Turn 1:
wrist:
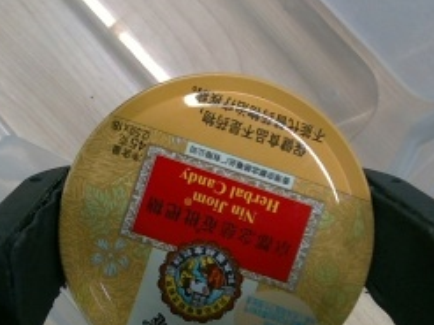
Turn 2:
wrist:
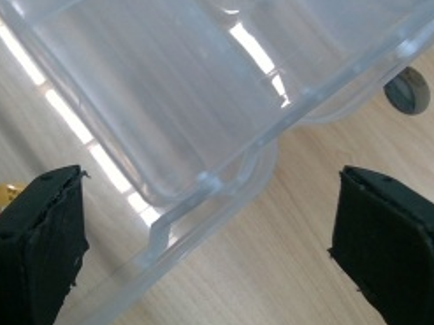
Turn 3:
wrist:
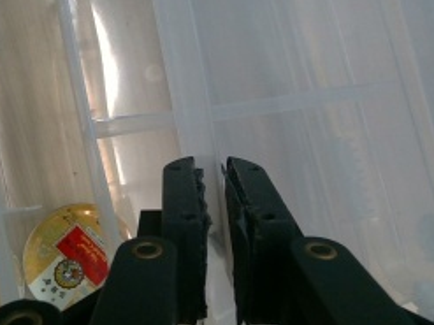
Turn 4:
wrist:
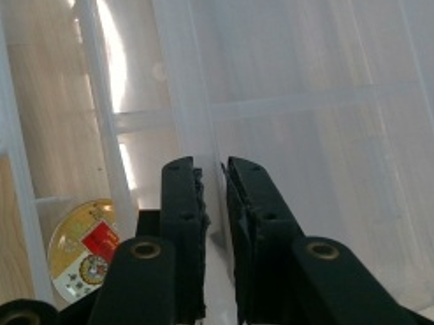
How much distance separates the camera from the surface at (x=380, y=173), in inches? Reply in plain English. I'd say 8.3 inches.
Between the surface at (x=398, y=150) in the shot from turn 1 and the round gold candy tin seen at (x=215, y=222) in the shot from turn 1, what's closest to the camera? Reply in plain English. Looks like the round gold candy tin seen at (x=215, y=222) in the shot from turn 1.
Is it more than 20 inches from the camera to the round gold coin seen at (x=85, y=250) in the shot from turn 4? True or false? False.
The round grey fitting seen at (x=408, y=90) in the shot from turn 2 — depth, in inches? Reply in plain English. Close to 14.6 inches.
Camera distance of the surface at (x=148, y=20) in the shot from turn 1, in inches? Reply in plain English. Approximately 8.5 inches.
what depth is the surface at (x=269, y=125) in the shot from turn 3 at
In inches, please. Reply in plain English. About 7.3 inches.
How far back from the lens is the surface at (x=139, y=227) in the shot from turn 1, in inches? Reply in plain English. It's 3.1 inches away.
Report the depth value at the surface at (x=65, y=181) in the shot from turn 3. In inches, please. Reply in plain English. About 10.1 inches.
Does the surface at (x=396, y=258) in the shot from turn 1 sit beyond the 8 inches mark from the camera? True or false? False.
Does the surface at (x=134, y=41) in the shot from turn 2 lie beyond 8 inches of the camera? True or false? True.
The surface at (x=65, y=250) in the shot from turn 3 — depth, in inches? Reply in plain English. Its depth is about 8.9 inches.
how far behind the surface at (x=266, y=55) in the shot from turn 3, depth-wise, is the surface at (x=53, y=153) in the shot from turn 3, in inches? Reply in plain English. My estimate is 2.6 inches.
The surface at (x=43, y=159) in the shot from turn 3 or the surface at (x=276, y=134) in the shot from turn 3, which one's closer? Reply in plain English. The surface at (x=276, y=134) in the shot from turn 3 is the nearer one.
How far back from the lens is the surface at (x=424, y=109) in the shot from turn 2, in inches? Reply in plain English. 14.6 inches.
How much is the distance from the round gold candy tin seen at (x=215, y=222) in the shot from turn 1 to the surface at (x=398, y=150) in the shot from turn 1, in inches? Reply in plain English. Around 7.1 inches.
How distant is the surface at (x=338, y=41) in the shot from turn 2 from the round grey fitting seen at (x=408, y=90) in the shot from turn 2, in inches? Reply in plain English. They're about 3.2 inches apart.
